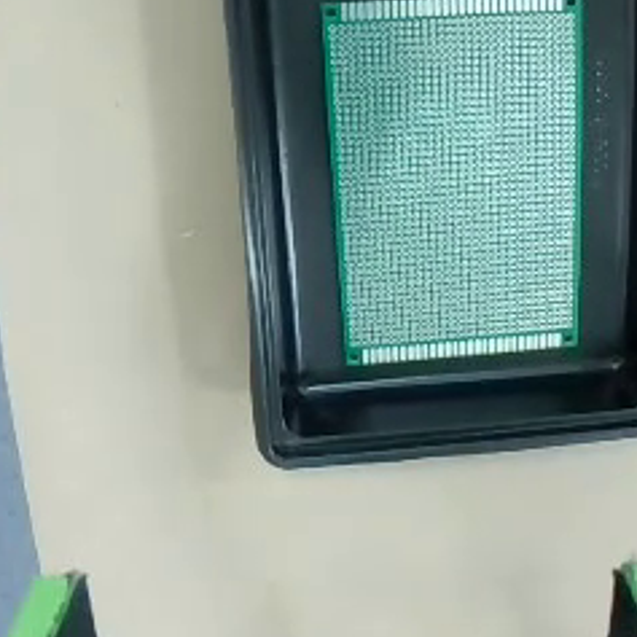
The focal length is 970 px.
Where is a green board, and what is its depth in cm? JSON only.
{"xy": [455, 92], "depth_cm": 29.0}
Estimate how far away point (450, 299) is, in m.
0.316
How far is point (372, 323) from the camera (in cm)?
31.7
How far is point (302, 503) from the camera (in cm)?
34.6
